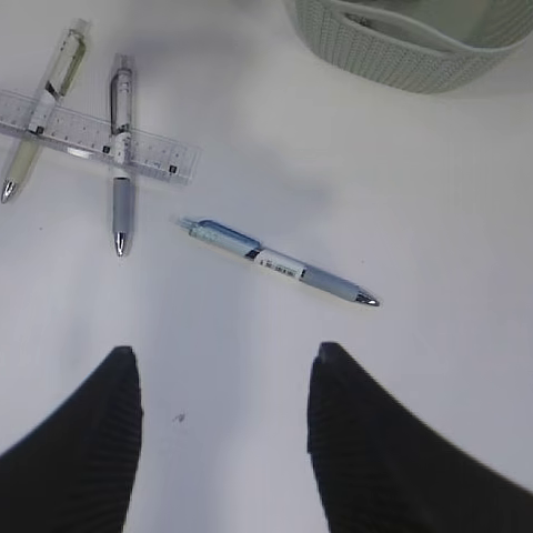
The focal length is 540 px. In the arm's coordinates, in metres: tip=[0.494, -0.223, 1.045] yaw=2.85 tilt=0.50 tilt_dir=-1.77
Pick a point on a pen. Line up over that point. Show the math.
Pen: at (209, 232)
Going straight down, the gripper lands at: (233, 309)
Error right in the picture ≈ -0.016 m
Error up in the picture ≈ 0.053 m
Picture right, in the arm's axes = (cos(yaw), sin(yaw)) = (cos(2.85), sin(2.85)) = (-0.958, 0.287)
Picture up, in the arm's axes = (-sin(yaw), cos(yaw)) = (-0.287, -0.958)
Move = error right * picture right + error up * picture up = -0.016 * (-0.958, 0.287) + 0.053 * (-0.287, -0.958) = (0.000, -0.055) m
Goal = tip + move = (0.494, -0.223) + (0.000, -0.055) = (0.494, -0.278) m
Length of the move = sqrt(0.000^2 + (-0.055)^2) = 0.055 m
Lined up before moving (within 0.02 m)? 0.055 >= 0.02, so no
